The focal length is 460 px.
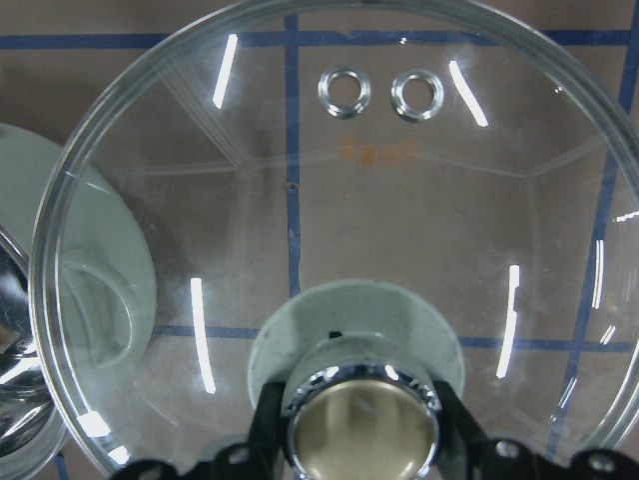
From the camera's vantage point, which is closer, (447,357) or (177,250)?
(447,357)

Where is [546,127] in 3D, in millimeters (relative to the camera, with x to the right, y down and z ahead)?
(163, -81, 336)

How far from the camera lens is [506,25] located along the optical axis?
6.17 inches

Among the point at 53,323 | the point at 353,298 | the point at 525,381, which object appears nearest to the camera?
the point at 353,298

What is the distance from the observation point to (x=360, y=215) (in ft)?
1.20

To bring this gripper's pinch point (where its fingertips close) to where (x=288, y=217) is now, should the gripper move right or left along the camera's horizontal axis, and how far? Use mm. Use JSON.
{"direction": "left", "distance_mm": 39}

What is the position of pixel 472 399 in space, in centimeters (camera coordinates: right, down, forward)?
(13.4, 14.1, 41.1)

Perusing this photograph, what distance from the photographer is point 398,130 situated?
1.130 ft

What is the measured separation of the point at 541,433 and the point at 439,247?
203 mm

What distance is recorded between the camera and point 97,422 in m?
0.20

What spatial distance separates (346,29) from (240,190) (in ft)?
0.47

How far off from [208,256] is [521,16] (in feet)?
0.96

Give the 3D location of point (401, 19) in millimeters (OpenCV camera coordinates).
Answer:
(55, -152, 321)

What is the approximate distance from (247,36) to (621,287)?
347 mm

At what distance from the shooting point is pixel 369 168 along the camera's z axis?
355mm

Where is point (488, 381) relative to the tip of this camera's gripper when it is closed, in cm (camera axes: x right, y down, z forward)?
(13.4, 6.5, 24.4)

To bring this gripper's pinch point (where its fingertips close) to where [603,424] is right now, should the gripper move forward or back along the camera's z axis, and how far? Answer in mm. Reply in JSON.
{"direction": "forward", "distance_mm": 38}

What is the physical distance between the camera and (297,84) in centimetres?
33.9

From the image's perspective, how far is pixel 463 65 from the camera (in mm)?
327

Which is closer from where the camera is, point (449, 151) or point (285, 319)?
point (285, 319)

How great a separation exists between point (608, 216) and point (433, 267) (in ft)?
0.45

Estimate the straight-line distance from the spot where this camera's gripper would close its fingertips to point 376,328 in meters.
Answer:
0.03

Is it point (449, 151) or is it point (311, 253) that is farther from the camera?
point (311, 253)

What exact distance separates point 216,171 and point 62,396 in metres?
0.21

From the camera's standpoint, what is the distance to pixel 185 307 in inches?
15.90

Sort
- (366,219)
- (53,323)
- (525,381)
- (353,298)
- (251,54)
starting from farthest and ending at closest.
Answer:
(525,381)
(366,219)
(251,54)
(53,323)
(353,298)

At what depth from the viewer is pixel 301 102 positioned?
0.34 meters
